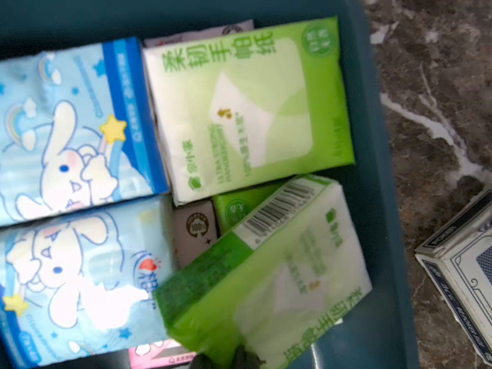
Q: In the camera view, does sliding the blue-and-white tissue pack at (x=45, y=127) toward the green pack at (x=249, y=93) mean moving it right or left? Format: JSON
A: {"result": "right"}
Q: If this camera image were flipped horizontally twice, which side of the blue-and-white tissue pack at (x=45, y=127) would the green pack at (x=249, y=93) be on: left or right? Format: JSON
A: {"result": "right"}
